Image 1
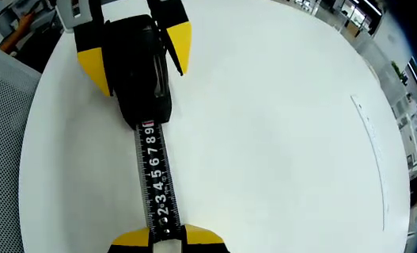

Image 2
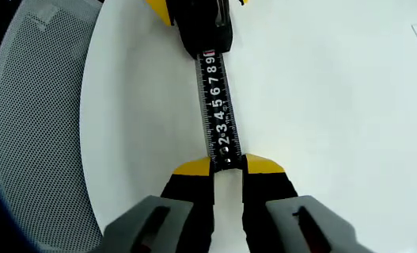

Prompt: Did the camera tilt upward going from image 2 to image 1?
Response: yes

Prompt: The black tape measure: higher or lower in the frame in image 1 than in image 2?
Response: lower

